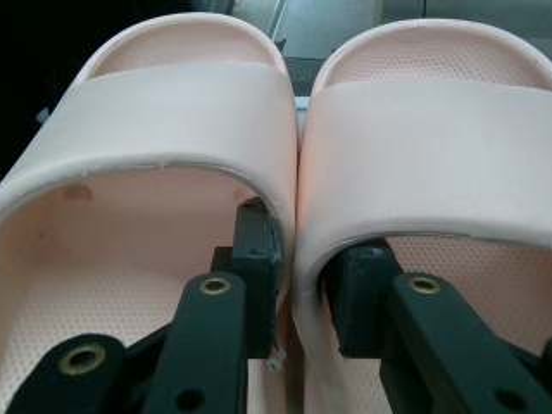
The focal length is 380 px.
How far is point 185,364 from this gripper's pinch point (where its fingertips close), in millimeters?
64

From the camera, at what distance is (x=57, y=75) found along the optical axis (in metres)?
1.328

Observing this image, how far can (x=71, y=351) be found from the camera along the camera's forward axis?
58 mm

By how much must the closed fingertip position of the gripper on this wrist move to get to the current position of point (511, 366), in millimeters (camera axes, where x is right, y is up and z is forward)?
(27, -14, -59)

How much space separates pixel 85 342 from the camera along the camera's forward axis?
2.35 inches

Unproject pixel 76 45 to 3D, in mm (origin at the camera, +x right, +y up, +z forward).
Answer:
(-724, 586, 1331)

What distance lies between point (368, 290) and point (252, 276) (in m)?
0.024

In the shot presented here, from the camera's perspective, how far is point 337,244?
85 millimetres

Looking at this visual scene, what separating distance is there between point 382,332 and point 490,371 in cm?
2.9

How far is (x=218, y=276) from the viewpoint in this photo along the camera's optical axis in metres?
0.074

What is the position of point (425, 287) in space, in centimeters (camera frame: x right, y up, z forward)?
(2.9, -1.6, 7.4)

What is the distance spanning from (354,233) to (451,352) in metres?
0.033

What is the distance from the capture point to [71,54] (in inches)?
52.47

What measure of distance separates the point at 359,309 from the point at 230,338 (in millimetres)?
33

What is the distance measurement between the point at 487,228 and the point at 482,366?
0.107 feet

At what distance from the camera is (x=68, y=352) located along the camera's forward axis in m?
0.058

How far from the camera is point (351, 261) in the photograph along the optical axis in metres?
0.079

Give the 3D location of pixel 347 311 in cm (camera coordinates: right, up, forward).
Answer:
(1.5, -2.2, 8.0)

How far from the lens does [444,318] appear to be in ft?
0.208

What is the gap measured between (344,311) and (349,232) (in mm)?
17

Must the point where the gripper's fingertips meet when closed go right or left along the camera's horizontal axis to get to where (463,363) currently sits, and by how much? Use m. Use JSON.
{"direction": "right", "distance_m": 0.021}
